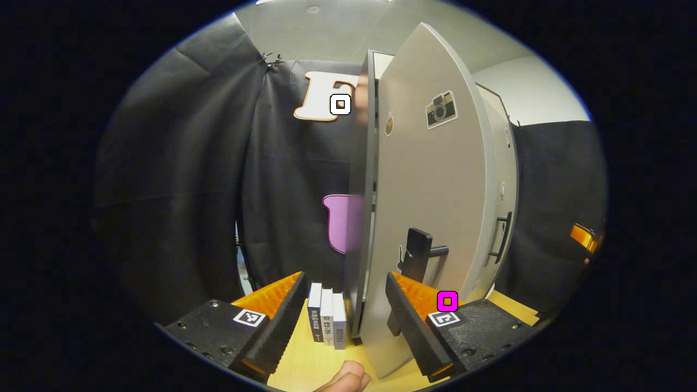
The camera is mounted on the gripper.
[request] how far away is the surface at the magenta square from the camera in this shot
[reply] 7.7 cm
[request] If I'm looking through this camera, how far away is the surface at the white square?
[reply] 61.9 cm
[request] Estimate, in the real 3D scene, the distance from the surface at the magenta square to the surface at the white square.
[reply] 75.1 cm
